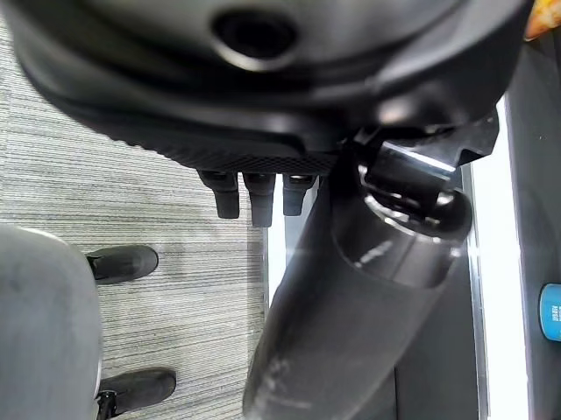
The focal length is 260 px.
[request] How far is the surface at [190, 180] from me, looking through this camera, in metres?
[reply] about 0.618 metres
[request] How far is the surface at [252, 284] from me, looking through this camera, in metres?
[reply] about 0.678 metres
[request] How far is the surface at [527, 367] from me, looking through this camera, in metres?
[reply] about 0.243 metres
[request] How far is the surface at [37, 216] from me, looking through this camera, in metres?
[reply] about 0.489 metres
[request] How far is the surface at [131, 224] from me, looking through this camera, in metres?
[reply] about 0.558 metres
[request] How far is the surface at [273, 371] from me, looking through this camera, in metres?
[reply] about 0.106 metres
